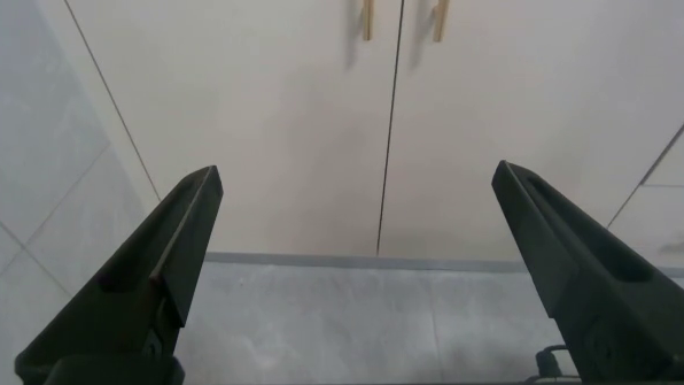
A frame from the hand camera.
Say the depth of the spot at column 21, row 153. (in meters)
0.399 m

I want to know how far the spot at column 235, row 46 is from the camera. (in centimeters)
43.6 cm

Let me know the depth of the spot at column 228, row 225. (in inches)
26.2 in

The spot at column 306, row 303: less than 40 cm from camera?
No

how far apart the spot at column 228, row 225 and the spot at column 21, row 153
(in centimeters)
32.6 cm

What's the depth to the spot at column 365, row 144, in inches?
21.0 in

